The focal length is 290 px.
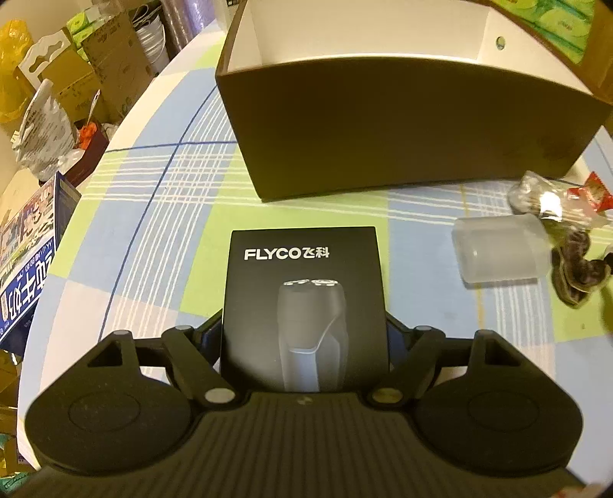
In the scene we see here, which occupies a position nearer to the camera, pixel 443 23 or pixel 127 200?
pixel 127 200

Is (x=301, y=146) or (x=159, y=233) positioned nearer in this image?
(x=301, y=146)

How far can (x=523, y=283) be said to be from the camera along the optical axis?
0.177 metres

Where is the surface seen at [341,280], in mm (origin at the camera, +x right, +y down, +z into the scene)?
(17, 17, 132)

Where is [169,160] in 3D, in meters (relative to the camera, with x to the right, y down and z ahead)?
(-0.142, -0.089, 0.270)

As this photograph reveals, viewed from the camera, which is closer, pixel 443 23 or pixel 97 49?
pixel 443 23

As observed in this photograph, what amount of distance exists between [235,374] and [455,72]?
19.7 centimetres

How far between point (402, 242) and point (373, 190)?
0.052m

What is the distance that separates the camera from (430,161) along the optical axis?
19.9 cm

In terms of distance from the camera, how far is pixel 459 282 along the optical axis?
18.5 cm

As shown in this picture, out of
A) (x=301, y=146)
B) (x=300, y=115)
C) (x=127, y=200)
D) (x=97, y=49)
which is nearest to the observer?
(x=300, y=115)

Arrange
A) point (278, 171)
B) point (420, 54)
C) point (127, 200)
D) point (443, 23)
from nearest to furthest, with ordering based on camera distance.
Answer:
point (278, 171)
point (127, 200)
point (443, 23)
point (420, 54)

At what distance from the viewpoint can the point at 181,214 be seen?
0.235 metres

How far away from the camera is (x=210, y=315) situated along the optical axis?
0.623ft

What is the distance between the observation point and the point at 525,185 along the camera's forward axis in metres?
0.183

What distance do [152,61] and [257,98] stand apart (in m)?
1.388

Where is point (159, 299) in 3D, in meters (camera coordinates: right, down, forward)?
(-0.112, 0.043, 0.198)

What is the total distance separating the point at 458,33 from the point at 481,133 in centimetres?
26.8

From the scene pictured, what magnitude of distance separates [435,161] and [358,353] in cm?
16.0

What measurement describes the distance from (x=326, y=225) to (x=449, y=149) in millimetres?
113

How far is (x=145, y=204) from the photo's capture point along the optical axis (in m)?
0.245

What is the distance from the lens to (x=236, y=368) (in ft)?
0.386

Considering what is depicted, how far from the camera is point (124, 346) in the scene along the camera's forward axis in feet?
0.252
